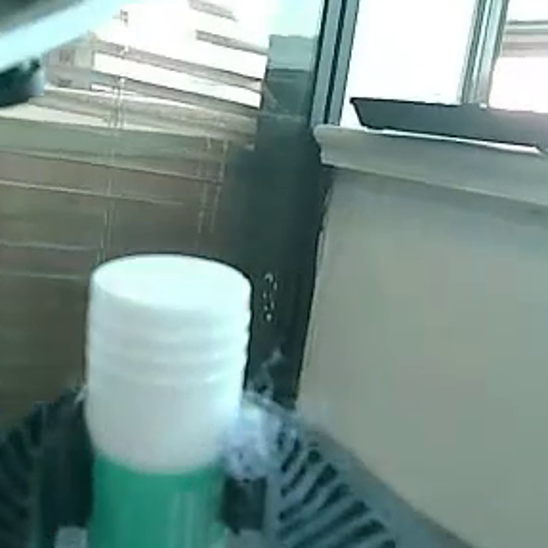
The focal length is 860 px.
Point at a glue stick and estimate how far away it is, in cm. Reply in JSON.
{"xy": [195, 382], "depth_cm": 10.8}
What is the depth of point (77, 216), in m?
0.653
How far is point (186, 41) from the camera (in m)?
0.672
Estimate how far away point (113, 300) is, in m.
0.108
